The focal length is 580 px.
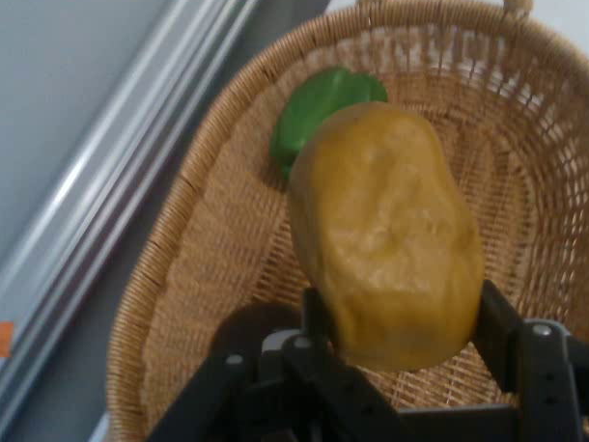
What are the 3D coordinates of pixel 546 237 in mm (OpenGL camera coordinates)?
(153, -10, -358)

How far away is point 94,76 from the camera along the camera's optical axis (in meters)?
0.541

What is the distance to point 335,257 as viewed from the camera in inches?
6.16

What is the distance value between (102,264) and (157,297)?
0.130 metres

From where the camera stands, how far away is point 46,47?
545mm

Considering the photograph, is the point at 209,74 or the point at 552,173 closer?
the point at 552,173

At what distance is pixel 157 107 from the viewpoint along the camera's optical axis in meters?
0.544

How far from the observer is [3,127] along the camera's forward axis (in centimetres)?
52.2

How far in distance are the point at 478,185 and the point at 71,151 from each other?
0.347m

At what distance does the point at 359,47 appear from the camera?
40.9cm

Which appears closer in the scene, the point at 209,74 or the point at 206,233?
the point at 206,233

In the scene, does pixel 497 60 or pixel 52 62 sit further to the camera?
pixel 52 62

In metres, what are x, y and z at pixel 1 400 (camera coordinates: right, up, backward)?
(-0.219, -0.135, -0.441)

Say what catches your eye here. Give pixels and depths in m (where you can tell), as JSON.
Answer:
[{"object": "potato", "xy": [384, 234], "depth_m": 0.158}, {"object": "pepper", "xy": [316, 117]}]

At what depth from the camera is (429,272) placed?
15.6 cm

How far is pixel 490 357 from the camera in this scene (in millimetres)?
157

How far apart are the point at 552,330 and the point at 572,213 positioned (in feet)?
0.806

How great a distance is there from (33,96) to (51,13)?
89 millimetres
